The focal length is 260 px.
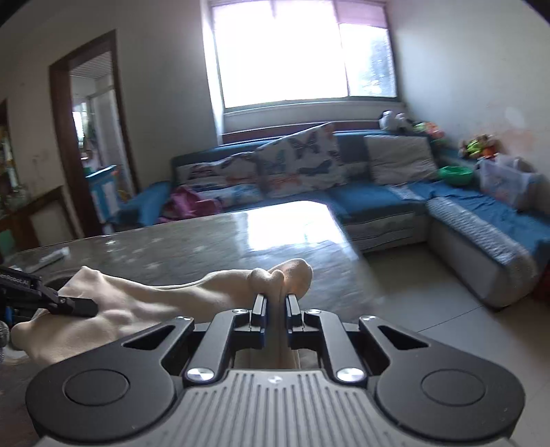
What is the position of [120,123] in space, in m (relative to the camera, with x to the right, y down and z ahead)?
(-1.320, -0.973, 1.724)

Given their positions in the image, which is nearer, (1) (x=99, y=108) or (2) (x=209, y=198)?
(2) (x=209, y=198)

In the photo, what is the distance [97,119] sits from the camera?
10.171 ft

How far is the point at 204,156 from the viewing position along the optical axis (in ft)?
5.996

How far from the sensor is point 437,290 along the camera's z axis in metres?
1.153

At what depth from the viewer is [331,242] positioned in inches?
16.95

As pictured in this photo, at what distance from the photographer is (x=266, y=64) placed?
2256mm

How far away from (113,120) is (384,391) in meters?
4.641

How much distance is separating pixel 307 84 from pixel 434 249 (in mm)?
2103

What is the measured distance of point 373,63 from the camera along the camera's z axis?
227.9cm

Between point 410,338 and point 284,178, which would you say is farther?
point 284,178

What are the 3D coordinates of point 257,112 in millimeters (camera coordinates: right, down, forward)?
(-179, -1269, 2369)

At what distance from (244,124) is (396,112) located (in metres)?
1.719

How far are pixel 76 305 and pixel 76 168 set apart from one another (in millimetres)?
2621

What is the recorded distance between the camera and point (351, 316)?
272 millimetres

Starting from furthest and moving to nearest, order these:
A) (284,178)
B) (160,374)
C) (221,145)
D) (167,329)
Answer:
(221,145), (284,178), (167,329), (160,374)

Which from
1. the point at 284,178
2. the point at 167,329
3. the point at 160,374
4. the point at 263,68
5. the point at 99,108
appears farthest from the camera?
the point at 99,108

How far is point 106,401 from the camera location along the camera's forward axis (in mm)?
39

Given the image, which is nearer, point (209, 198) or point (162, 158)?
point (209, 198)

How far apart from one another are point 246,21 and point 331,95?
1277mm

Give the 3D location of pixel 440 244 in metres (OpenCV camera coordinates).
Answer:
(0.998, 0.040, 1.315)

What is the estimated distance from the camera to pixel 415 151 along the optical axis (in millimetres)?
1757

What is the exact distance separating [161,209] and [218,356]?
1.636m
